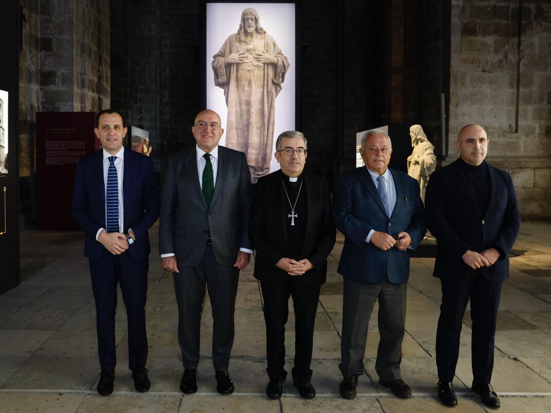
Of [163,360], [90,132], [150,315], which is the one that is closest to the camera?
[163,360]

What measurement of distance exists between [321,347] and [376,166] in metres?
1.43

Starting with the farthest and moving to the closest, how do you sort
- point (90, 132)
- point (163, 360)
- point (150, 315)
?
point (90, 132)
point (150, 315)
point (163, 360)

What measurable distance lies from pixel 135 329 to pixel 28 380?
27.1 inches

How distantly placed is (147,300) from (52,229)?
547cm

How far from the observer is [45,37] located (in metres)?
10.3

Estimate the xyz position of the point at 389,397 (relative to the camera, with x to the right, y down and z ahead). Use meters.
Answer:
(0.60, 1.01, 3.02)

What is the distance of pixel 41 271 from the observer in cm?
641

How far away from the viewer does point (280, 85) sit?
11305mm

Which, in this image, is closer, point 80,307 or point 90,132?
point 80,307

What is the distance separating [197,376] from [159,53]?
18.2m

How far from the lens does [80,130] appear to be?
960 cm

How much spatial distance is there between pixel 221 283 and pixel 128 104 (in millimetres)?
15919

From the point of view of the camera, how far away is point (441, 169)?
2974 millimetres

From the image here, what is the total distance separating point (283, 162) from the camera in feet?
9.93

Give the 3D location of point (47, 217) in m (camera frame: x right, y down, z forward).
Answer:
(-3.92, 0.18, 9.85)

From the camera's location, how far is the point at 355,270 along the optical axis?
3.03m

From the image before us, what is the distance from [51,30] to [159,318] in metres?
7.67

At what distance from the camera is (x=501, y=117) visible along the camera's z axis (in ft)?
37.1

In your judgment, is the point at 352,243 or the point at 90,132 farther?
the point at 90,132

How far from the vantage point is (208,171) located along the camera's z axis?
314 centimetres

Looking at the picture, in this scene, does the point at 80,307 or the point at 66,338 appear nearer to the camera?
the point at 66,338

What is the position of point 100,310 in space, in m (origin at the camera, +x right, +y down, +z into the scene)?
(-0.95, 0.56, 3.12)
